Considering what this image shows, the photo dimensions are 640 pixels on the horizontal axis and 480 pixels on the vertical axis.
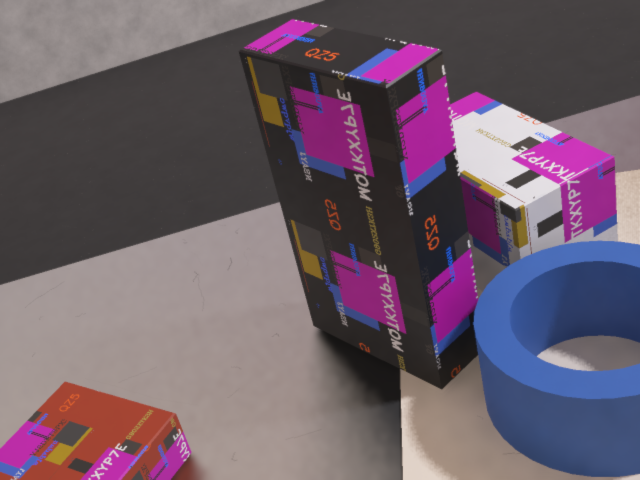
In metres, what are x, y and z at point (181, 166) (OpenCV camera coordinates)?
(-0.340, -0.180, 2.416)

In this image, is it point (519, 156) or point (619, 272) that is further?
point (519, 156)

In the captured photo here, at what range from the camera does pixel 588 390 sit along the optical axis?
1.337ft

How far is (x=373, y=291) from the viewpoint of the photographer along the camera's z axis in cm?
48.8

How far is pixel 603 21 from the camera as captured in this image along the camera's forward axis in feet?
8.495

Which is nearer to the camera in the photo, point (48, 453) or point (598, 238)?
point (48, 453)

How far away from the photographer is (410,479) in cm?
45.1

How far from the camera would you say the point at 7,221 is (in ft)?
7.775

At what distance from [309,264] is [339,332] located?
0.145 ft

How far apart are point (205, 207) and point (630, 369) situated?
6.128 feet

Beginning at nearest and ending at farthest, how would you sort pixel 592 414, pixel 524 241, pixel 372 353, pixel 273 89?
pixel 592 414 → pixel 273 89 → pixel 524 241 → pixel 372 353

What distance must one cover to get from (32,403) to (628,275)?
328 millimetres

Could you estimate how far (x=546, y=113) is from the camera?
7.429 ft

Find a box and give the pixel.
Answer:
(370, 191)

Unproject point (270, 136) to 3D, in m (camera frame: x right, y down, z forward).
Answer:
(-0.024, -0.050, 0.478)

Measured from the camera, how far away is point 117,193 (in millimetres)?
2371

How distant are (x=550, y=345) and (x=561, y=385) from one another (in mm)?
90

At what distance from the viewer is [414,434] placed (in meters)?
0.472
